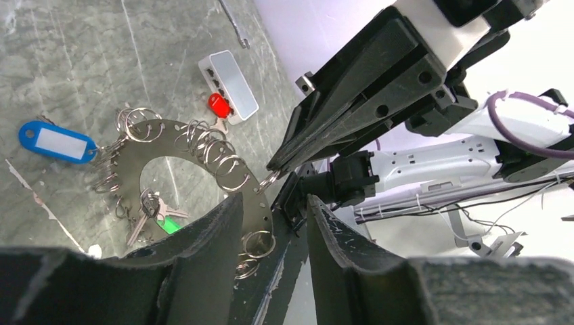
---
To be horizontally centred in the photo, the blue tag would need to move right.
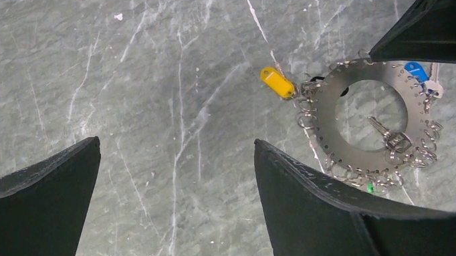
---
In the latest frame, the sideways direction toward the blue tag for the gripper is right.
